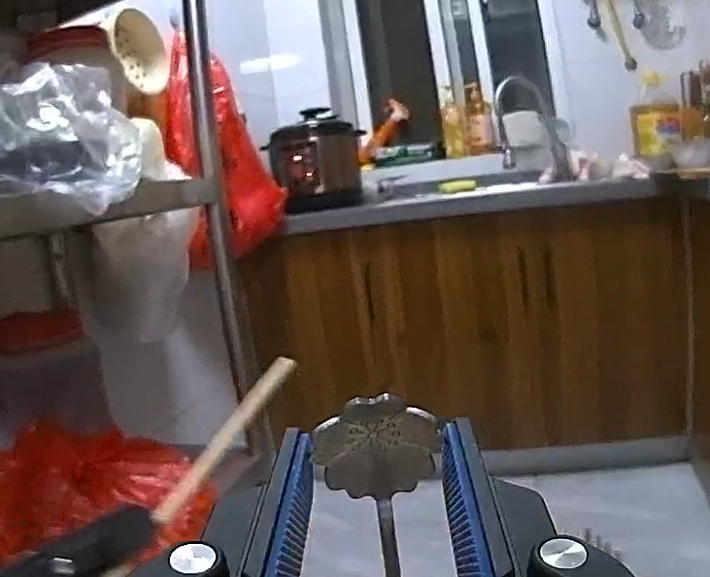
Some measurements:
Q: Tell me the distance between the surface at [271, 172] and the silver utensil @ [375, 457]. Tell me briefly.
A: I'd say 1.67 metres.
Q: Distance, the surface at [470, 143] to the surface at [495, 21]? Tell me briefly.
A: It's about 0.49 metres.
Q: I want to know how far the surface at [284, 196] is from the surface at [675, 13]. Tell me briefly.
A: roughly 1.45 metres
Q: Give me the depth of the silver utensil @ [375, 457]. Tell me briefly.
A: The depth is 0.12 metres.
Q: Find the depth of the surface at [470, 143]. Tell me briefly.
A: It's roughly 2.02 metres from the lens.
Q: Let me know the depth of the surface at [284, 196]. Tell me briefly.
A: 1.53 metres or so.
Q: What's the distance to the surface at [495, 21] from the camera position? Tell me briefly.
A: The depth is 2.01 metres.
